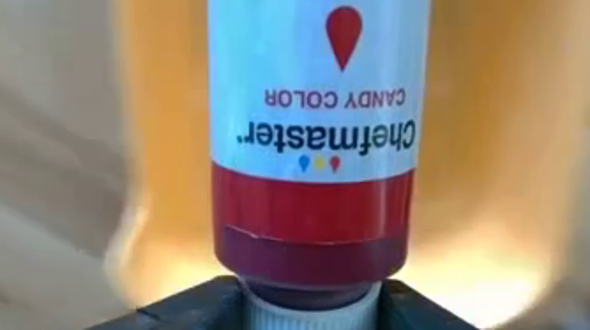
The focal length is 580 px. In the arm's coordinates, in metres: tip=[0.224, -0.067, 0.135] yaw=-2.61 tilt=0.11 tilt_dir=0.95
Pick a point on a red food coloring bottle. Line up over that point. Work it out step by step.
Red food coloring bottle: at (320, 82)
Going straight down, the gripper lands at: (316, 299)
Offset right in the picture: about -0.001 m
Offset up in the picture: about 0.044 m
Picture right, in the arm's axes = (cos(yaw), sin(yaw)) = (cos(-2.61), sin(-2.61)) = (-0.862, -0.507)
Picture up, in the arm's axes = (-sin(yaw), cos(yaw)) = (0.507, -0.862)
Move = offset right * picture right + offset up * picture up = -0.001 * (-0.862, -0.507) + 0.044 * (0.507, -0.862) = (0.023, -0.037) m
New position = tip + move = (0.224, -0.067) + (0.023, -0.037) = (0.247, -0.104) m
Length of the move = sqrt(0.023^2 + (-0.037)^2) = 0.044 m
Lined up to begin with (within 0.02 m)? 0.044 >= 0.02, so no
